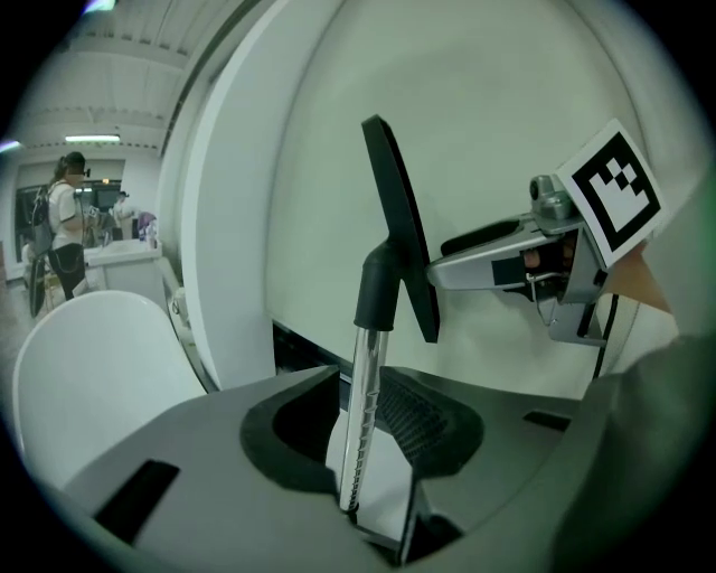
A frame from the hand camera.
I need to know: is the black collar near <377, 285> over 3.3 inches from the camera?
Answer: Yes.
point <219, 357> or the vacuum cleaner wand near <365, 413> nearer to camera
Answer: The vacuum cleaner wand near <365, 413>.
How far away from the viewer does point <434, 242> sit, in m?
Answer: Roughly 0.228 meters.
